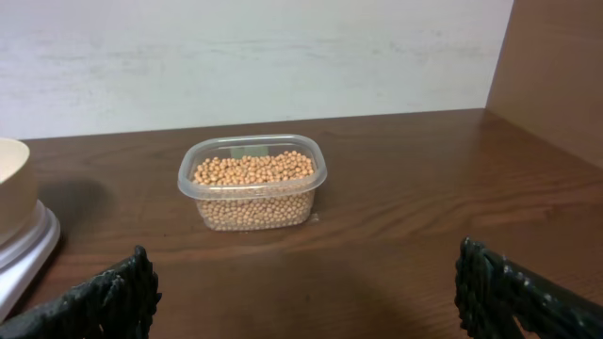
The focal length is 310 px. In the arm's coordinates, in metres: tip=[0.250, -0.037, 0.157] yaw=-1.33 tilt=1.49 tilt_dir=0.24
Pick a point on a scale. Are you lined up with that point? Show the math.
Scale: at (25, 250)
Going straight down, the gripper lands: below the image
Error right in the image ≈ -0.261 m
Error up in the image ≈ 0.148 m
Image right, in the arm's axes = (cos(yaw), sin(yaw)) = (cos(-1.33), sin(-1.33)) = (0.238, -0.971)
Image up, in the arm's axes = (-sin(yaw), cos(yaw)) = (0.971, 0.238)
Move = error right × image right + error up × image up = -0.261 × (0.238, -0.971) + 0.148 × (0.971, 0.238) = (0.082, 0.289) m
Goal = tip + move = (0.250, -0.037) + (0.082, 0.289) = (0.332, 0.252) m
Distance to move = √(0.082² + 0.289²) = 0.300 m
Lined up (within 0.02 m)? 0.300 ≥ 0.02, so no
